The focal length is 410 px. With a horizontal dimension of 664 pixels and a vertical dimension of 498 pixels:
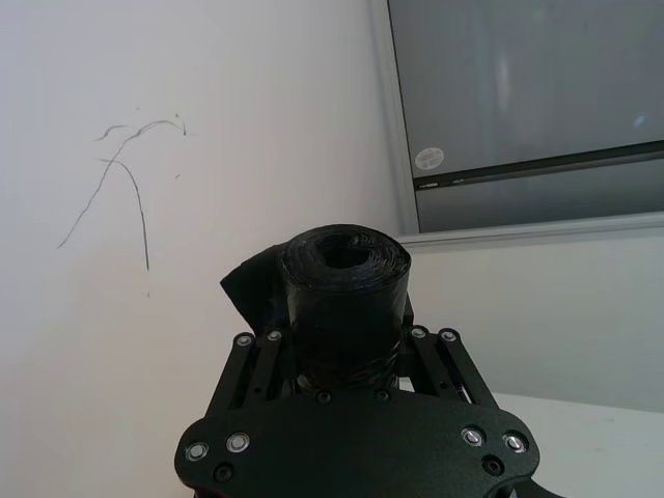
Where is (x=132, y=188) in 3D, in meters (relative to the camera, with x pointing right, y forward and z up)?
(-0.177, 0.363, 0.056)

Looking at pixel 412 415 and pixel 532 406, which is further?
pixel 532 406

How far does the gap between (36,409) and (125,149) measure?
217 mm

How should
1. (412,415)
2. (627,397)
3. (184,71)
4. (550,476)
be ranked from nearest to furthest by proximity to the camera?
(412,415) < (184,71) < (550,476) < (627,397)

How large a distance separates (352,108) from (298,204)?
26.5 cm

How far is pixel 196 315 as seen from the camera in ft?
1.418

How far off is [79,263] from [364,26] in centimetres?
71.2

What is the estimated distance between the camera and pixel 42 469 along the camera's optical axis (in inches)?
12.06

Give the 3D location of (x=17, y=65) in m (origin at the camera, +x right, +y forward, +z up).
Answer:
(-0.221, 0.285, 0.130)

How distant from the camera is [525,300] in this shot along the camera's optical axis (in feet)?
2.435

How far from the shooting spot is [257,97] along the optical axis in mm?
503

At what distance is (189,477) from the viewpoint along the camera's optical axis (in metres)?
0.107

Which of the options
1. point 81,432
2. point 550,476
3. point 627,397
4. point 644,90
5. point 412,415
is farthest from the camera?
point 644,90

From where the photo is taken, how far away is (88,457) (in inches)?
13.26

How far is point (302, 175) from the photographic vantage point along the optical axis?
595 millimetres

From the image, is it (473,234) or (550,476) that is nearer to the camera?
(550,476)

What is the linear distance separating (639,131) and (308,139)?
69.9cm

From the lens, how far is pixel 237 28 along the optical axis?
1.550 feet

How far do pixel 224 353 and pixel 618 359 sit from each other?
0.668 m

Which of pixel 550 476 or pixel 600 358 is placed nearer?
pixel 550 476

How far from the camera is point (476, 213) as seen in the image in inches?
39.39

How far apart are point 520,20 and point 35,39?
2.928 ft

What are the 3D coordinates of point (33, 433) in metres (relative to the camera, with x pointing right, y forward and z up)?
(-0.222, 0.301, -0.136)
